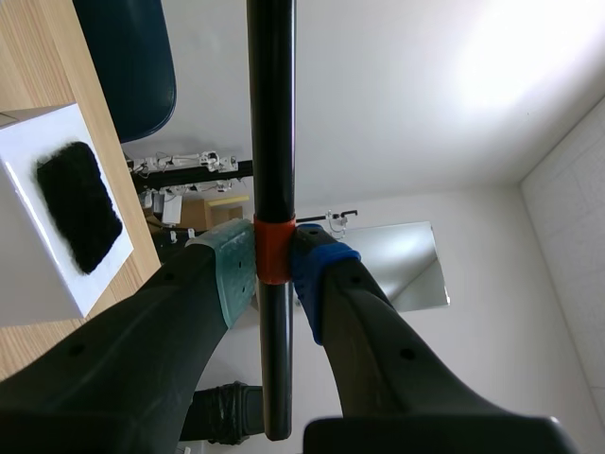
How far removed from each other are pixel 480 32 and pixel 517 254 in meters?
1.726

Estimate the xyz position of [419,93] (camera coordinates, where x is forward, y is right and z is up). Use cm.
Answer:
(172.4, 51.9, 61.7)

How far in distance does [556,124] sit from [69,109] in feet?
7.973

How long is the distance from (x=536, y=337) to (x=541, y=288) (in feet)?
1.087

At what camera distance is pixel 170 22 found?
123.1 centimetres

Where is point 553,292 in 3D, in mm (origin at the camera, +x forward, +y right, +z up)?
(2514, 1685, -465)

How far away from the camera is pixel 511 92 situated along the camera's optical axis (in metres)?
1.775

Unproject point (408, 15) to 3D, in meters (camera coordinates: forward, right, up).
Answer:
(1.333, 0.366, 0.762)

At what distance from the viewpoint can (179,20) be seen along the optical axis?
123.1 cm

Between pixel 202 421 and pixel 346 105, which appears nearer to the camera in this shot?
pixel 346 105

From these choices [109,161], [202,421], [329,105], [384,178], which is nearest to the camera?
[109,161]

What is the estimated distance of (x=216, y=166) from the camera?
1837mm

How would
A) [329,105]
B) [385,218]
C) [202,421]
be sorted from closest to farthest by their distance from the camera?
[329,105] → [202,421] → [385,218]

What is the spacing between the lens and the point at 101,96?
49.9 cm

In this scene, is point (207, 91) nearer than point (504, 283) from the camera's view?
Yes

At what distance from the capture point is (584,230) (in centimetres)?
213.3

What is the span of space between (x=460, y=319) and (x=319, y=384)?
41.08 inches

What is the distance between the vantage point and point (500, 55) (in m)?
1.550

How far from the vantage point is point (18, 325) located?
0.294 m

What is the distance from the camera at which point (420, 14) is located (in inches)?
52.50

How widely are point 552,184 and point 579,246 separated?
429 millimetres

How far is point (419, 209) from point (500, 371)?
47.45 inches

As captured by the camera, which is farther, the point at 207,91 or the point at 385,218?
the point at 385,218
